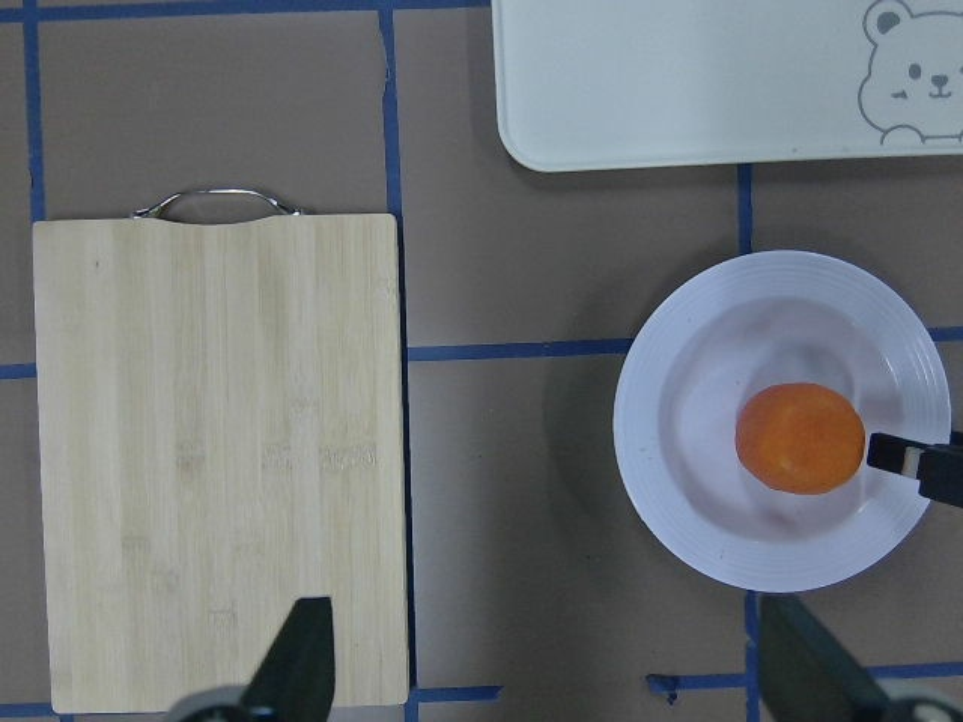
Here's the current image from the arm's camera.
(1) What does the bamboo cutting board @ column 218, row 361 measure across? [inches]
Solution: 9.5 in.
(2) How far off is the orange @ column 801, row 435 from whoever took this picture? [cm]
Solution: 41.6 cm.
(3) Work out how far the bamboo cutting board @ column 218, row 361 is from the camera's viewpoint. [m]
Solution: 0.470 m.
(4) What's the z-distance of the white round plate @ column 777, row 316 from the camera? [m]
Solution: 0.467 m.
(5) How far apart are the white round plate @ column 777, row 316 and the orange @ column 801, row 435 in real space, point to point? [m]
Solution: 0.090 m.
